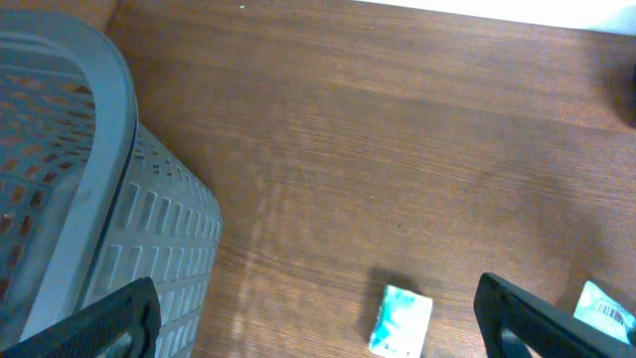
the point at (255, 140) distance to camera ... 45.1 cm
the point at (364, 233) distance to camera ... 40.6 cm
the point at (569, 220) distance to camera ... 38.8 cm
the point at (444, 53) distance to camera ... 46.0 cm
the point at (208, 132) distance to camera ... 46.1 cm
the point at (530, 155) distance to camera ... 41.3 cm
